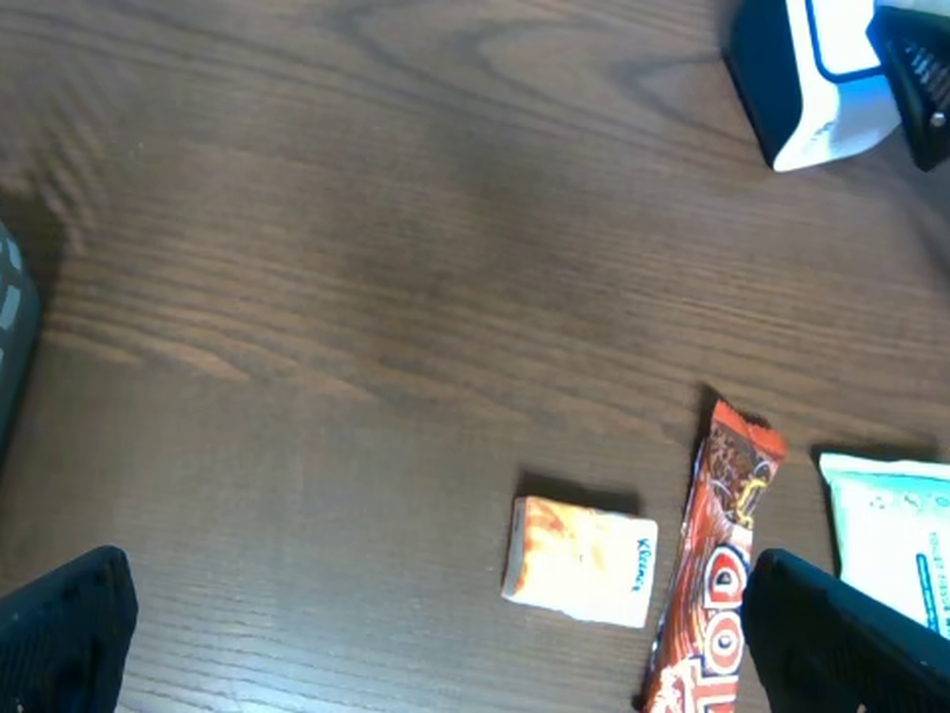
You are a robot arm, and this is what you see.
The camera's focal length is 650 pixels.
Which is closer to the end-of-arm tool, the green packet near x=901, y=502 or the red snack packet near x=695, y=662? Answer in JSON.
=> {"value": "red snack packet"}
